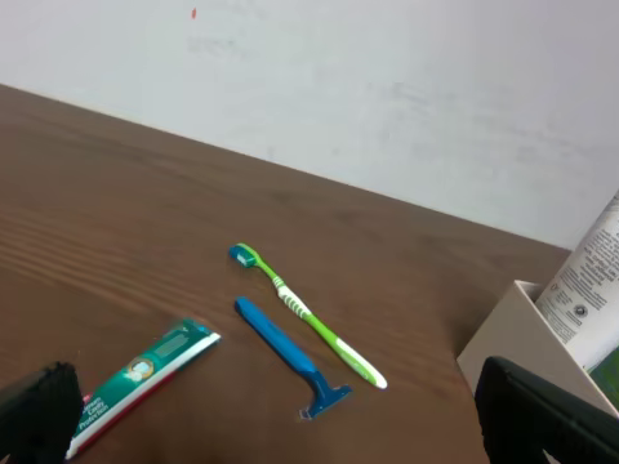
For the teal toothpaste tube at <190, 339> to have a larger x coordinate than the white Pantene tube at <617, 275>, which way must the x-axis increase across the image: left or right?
left
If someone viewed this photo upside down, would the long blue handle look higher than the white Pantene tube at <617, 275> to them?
yes
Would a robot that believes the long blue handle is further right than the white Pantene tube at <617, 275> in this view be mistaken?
yes
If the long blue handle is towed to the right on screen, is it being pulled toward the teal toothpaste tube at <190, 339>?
no
